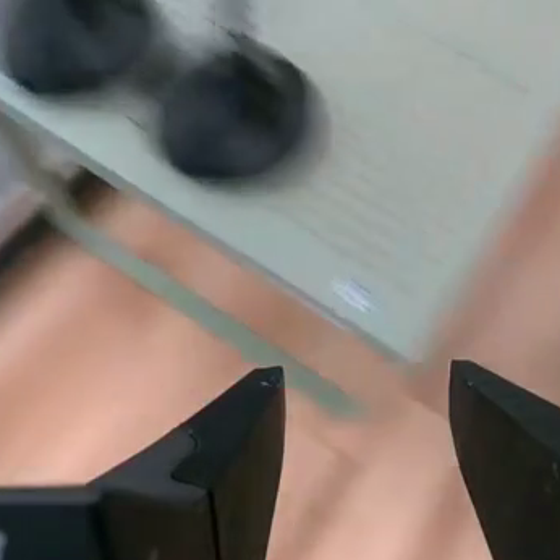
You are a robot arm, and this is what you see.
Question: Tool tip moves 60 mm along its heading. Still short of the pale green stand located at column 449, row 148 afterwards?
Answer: Yes

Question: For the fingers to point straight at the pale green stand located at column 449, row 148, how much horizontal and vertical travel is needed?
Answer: Right 41 mm / up 39 mm

